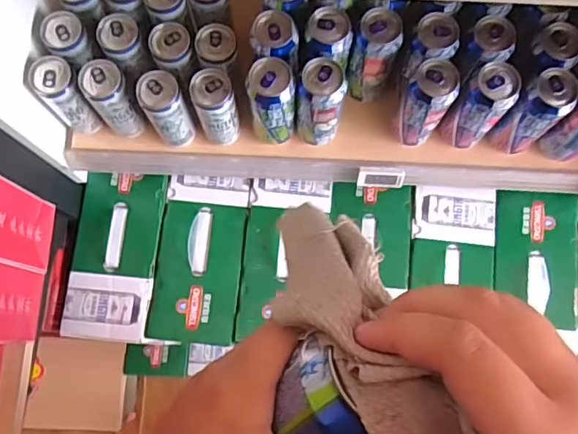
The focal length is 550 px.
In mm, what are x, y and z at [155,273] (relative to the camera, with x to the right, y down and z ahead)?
(-223, 95, 922)

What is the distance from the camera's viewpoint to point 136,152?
869 mm

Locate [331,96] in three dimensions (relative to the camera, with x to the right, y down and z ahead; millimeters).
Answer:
(55, -154, 704)

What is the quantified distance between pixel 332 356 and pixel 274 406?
45mm

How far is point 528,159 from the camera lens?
84.6cm

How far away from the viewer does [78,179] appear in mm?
933

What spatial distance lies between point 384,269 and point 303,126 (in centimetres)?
28.1

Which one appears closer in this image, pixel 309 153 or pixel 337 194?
pixel 309 153

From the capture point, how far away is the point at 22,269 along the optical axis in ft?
2.462

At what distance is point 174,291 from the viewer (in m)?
0.913

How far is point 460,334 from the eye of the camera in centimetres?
19.3

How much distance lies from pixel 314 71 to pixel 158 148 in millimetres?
302

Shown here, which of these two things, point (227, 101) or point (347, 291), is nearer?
point (347, 291)

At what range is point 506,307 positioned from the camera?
0.205 meters

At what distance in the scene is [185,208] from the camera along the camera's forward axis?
94.8cm

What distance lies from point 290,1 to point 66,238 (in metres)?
0.537

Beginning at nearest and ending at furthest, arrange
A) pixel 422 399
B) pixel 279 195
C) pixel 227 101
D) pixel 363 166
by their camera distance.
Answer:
pixel 422 399 → pixel 227 101 → pixel 363 166 → pixel 279 195

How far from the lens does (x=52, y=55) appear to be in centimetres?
74.6

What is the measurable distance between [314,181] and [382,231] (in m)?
0.146

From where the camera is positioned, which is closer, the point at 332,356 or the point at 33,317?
the point at 332,356

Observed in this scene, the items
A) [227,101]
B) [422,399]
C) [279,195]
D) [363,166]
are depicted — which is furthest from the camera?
[279,195]

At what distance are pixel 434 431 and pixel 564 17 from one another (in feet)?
2.301

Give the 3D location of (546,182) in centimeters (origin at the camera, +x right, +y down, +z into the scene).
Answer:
(40.7, -5.5, 86.7)
